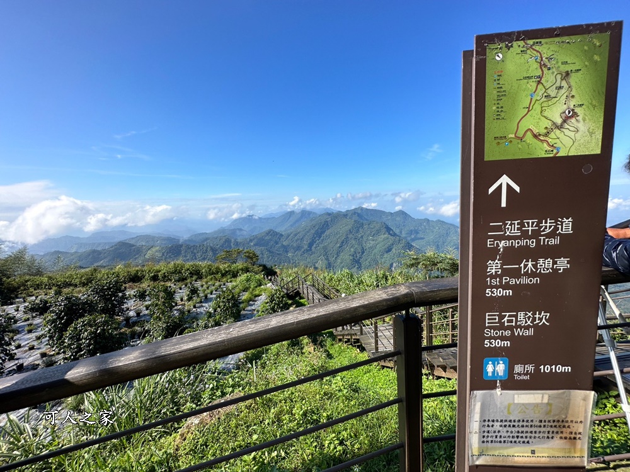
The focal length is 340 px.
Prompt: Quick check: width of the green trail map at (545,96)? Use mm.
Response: ~350 mm

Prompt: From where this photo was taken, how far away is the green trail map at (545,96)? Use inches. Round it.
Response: ~31 in

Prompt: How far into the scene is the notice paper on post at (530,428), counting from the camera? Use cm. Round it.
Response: ~83 cm

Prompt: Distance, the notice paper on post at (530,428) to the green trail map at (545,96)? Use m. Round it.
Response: ~0.81 m

